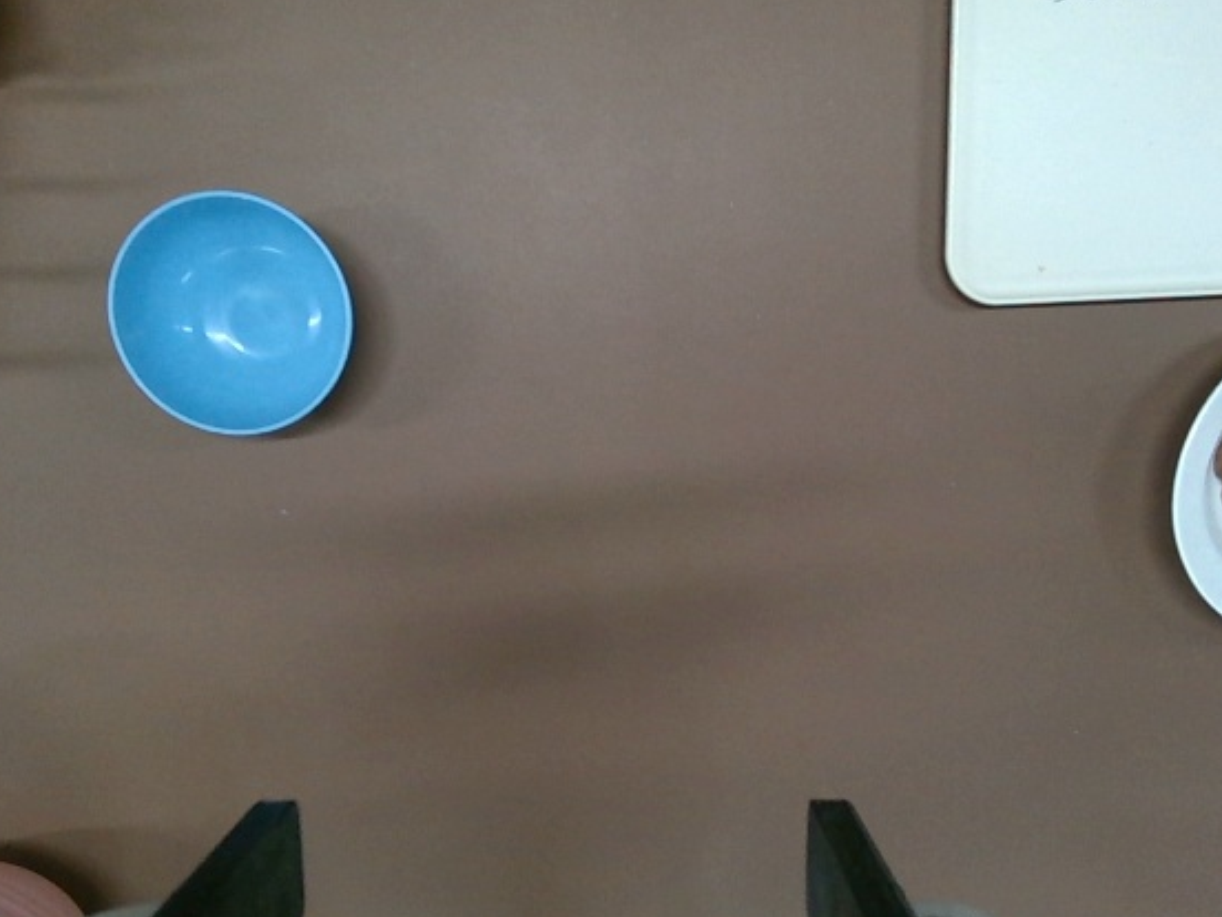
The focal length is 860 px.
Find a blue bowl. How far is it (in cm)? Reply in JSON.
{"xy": [229, 295], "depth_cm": 51.8}
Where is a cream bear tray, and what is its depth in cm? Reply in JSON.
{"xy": [1132, 87], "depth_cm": 52.4}
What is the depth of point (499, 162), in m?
0.52
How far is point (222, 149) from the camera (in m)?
0.51
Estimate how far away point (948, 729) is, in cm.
60.7
